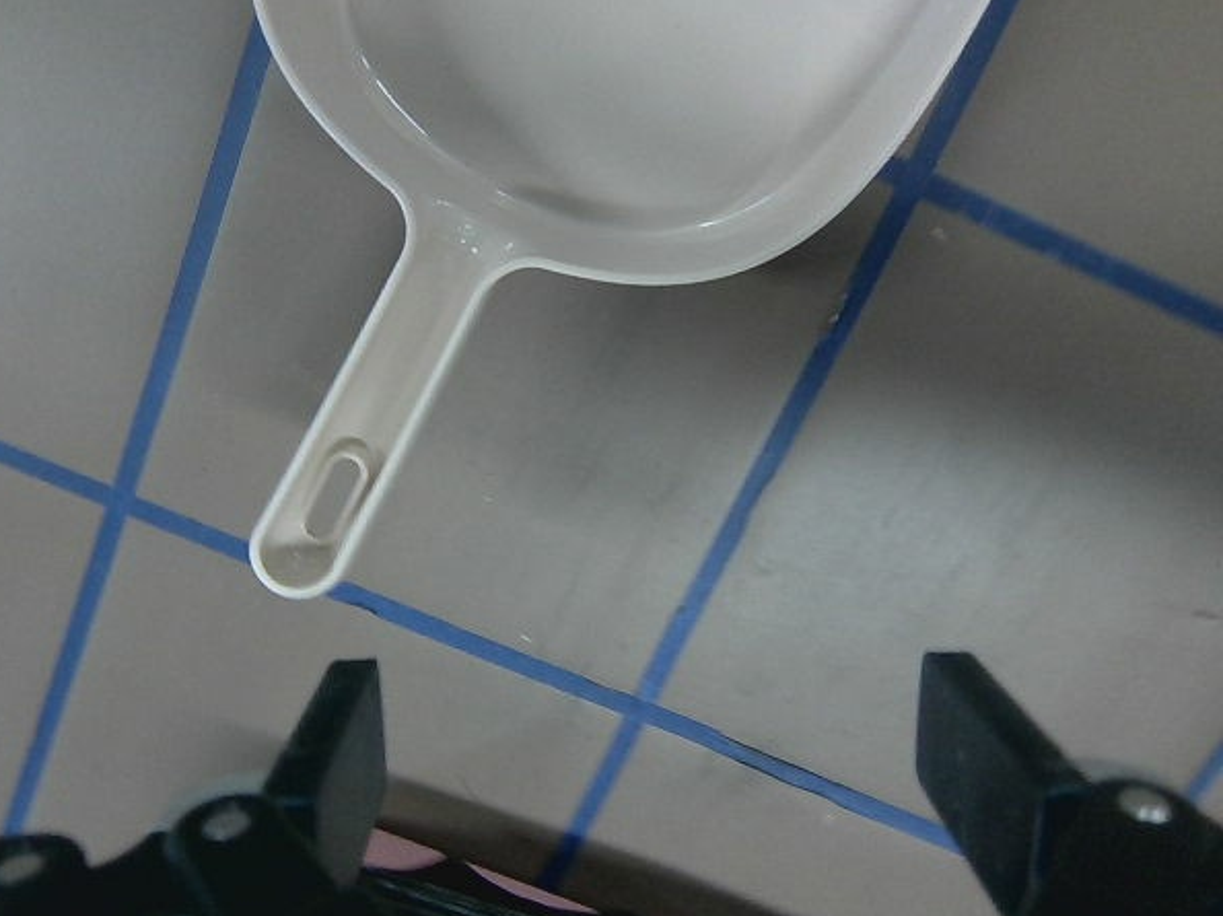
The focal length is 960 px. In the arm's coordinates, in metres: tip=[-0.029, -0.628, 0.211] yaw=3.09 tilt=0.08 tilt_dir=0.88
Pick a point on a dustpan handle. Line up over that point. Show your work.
Dustpan handle: at (361, 435)
Going straight down, the gripper lands at: (650, 382)
Gap right in the image ≈ -0.091 m
Gap up in the image ≈ 0.000 m
Image right, in the arm's axes = (cos(yaw), sin(yaw)) = (cos(3.09), sin(3.09)) = (-0.999, 0.052)
Image up, in the arm's axes = (-sin(yaw), cos(yaw)) = (-0.052, -0.999)
Move = gap right * image right + gap up * image up = -0.091 * (-0.999, 0.052) + 0.000 * (-0.052, -0.999) = (0.091, -0.005) m
Goal = tip + move = (-0.029, -0.628) + (0.091, -0.005) = (0.062, -0.633) m
Distance to move = sqrt(0.091^2 + (-0.005)^2) = 0.091 m
Lined up before the move (within 0.02 m)? 0.091 >= 0.02, so no
